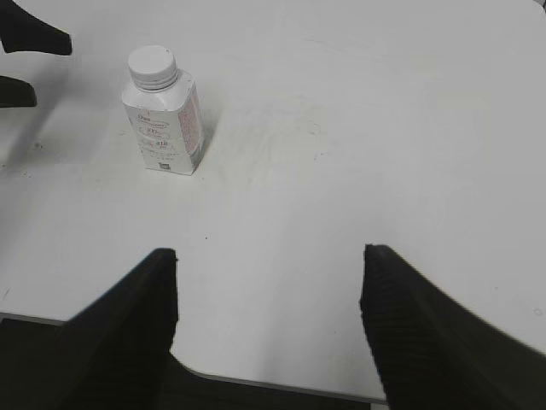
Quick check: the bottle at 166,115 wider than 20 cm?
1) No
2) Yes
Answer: 1
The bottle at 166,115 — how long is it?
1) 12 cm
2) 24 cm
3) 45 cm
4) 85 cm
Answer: 1
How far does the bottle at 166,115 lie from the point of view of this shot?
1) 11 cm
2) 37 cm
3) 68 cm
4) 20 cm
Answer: 2
